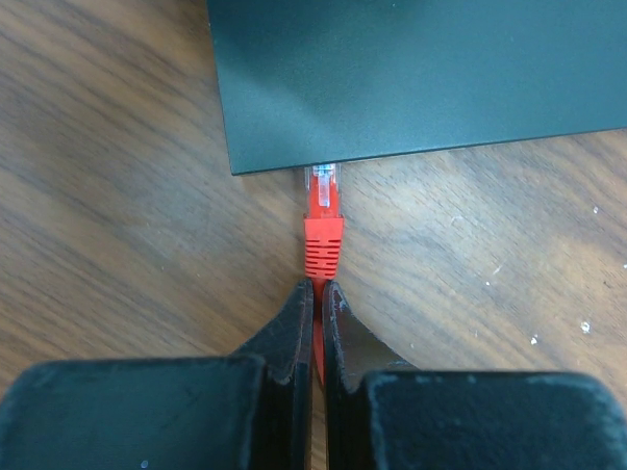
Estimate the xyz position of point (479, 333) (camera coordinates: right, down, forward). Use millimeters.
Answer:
(65, 39, 159)

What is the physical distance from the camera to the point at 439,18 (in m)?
0.118

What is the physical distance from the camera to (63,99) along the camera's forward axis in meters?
0.139

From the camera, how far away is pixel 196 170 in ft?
0.475

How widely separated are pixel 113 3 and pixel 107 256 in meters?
0.085

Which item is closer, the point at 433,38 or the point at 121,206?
the point at 433,38

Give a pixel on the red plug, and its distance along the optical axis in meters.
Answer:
(323, 227), 0.136 meters

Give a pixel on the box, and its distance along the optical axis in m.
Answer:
(418, 69), 0.120 m

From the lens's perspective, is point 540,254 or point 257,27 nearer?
point 257,27

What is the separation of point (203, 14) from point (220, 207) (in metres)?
0.065

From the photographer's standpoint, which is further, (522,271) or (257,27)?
(522,271)

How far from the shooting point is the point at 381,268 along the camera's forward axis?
0.153 metres

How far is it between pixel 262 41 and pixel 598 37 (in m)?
0.101

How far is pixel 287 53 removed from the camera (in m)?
0.117

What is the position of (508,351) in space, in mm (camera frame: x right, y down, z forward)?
(78, 47, 161)

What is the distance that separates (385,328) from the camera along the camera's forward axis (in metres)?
0.156

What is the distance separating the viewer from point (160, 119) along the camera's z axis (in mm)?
142

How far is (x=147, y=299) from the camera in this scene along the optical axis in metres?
0.150

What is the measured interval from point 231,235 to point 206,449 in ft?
0.399
